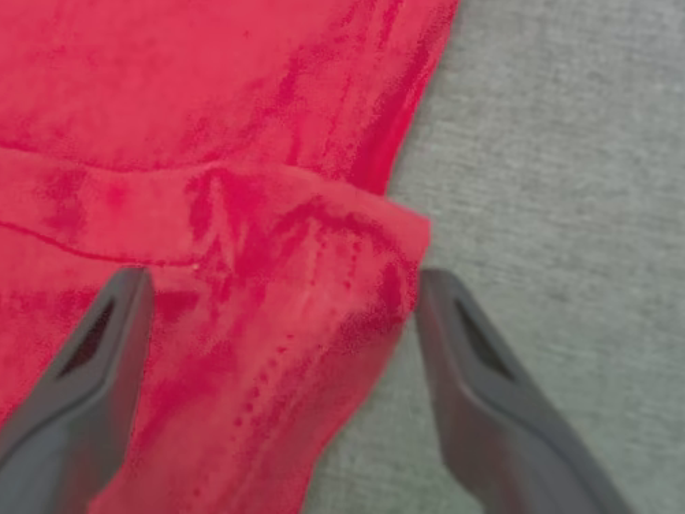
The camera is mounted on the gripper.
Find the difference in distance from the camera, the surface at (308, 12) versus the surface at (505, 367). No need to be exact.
5 centimetres
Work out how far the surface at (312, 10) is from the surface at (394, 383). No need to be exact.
8 centimetres
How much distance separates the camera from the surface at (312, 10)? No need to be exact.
14 centimetres
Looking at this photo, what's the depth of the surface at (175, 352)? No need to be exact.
12 centimetres
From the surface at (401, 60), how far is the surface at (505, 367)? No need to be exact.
7 centimetres
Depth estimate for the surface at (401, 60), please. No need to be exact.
14 centimetres
